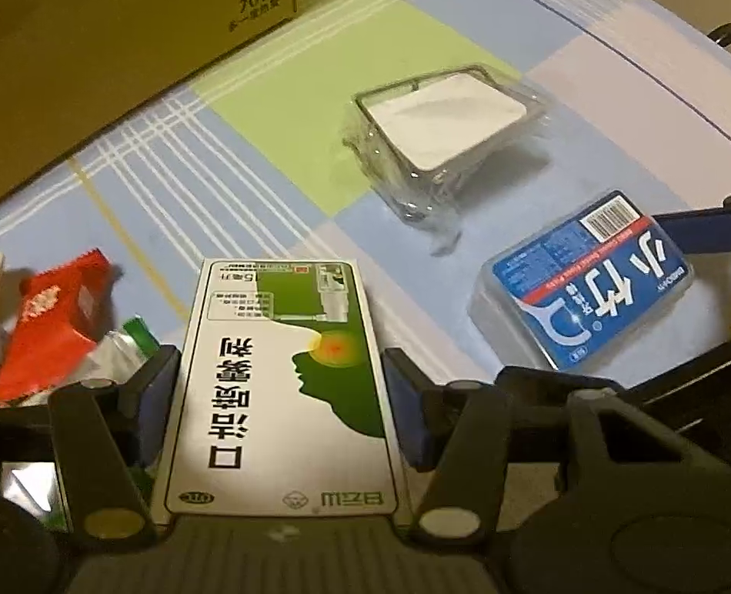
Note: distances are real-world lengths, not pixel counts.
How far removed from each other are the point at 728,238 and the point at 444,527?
0.656 feet

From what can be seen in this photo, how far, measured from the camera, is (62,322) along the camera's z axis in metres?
0.183

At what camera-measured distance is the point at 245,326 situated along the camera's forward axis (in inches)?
5.94

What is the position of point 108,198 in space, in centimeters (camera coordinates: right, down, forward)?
(-12.0, -4.5, 24.9)

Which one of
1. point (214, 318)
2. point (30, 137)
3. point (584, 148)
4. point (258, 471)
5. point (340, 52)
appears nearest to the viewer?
point (258, 471)

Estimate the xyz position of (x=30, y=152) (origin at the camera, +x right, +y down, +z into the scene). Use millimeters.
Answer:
(-159, -66, 235)

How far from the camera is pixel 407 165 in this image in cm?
22.5

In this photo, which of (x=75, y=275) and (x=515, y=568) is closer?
(x=515, y=568)

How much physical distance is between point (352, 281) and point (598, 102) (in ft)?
0.700

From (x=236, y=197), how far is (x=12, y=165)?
0.112 m

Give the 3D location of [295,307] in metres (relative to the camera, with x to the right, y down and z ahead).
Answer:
(-0.019, 0.003, 0.158)

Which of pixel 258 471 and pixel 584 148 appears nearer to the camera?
pixel 258 471

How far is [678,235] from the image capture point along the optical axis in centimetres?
21.8

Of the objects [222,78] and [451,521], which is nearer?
[451,521]

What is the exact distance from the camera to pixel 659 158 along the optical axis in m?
0.277

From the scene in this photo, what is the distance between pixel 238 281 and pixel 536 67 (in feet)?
0.772

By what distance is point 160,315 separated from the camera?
0.224 meters

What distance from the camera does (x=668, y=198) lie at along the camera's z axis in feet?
0.869

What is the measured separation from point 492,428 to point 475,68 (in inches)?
8.36

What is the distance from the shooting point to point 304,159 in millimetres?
264

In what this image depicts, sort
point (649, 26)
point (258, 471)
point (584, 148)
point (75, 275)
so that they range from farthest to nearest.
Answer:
point (649, 26), point (584, 148), point (75, 275), point (258, 471)

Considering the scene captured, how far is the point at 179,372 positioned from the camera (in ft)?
0.453

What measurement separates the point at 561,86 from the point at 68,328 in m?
0.278
